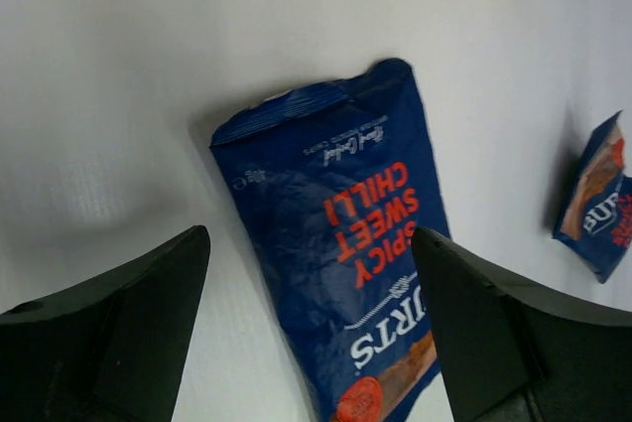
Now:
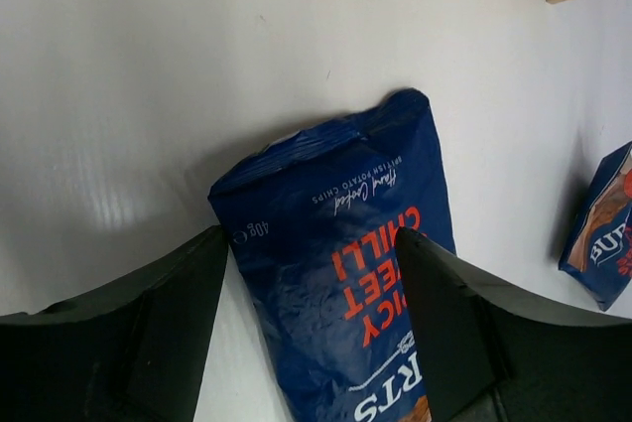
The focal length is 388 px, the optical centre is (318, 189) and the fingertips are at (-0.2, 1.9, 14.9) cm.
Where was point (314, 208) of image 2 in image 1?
[306, 159]
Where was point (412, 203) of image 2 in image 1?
[398, 158]
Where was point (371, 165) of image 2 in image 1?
[358, 123]
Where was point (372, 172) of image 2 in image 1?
[359, 129]
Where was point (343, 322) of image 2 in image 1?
[337, 264]
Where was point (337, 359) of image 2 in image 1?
[333, 299]
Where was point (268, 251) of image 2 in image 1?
[265, 196]
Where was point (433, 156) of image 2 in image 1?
[417, 118]
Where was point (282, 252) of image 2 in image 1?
[277, 197]
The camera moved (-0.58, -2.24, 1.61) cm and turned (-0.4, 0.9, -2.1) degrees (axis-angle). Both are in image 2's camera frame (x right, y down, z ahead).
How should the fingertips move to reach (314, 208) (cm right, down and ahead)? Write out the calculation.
In image 1: (306, 159)
Lens distortion: small
Corrected for the turn = (306, 159) rotated by (0.4, -0.9, 2.1) degrees = (301, 156)
Parallax in y = 156 − 208 = -52 px
Pixels from centre = 156 − 189 = -33 px
Depth = (focal length × move down − pixels from centre × move ahead) ÷ parallax = (388 × (-2.24) − (-33) × 1.61) ÷ (-52) = (-869.12 − (-53.13)) ÷ (-52) = -815.99 ÷ (-52) = 15.7 cm
Right of the camera = (x − centre x) × depth ÷ focal length = (314 − 318) × 15.7 ÷ 388 = -0.2 cm
Down from the camera = (y − centre y) × depth ÷ focal length = (208 − 189) × 15.7 ÷ 388 = 0.8 cm
From the fingertips = (right, down, depth) − fingertips = (-0.2, 0.8, 15.7) − (-0.2, 1.9, 14.9) = (0.0, -1.1, 0.8) cm
Between the fingers? maybe
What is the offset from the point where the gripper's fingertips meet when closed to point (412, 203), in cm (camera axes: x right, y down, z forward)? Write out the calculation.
In image 1: (398, 158)
Lens distortion: small
Corrected for the turn = (398, 158) rotated by (0.4, -0.9, 2.1) degrees = (393, 158)
Parallax in y = 158 − 203 = -45 px
Pixels from centre = 158 − 189 = -31 px
Depth = (focal length × move down − pixels from centre × move ahead) ÷ parallax = (388 × (-2.24) − (-31) × 1.61) ÷ (-45) = (-869.12 − (-49.91)) ÷ (-45) = -819.21 ÷ (-45) = 18.2 cm
Right of the camera = (x − centre x) × depth ÷ focal length = (412 − 318) × 18.2 ÷ 388 = 4.4 cm
Down from the camera = (y − centre y) × depth ÷ focal length = (203 − 189) × 18.2 ÷ 388 = 0.7 cm
From the fingertips = (right, down, depth) − fingertips = (4.4, 0.7, 18.2) − (-0.2, 1.9, 14.9) = (4.6, -1.2, 3.3) cm
Between the fingers? no
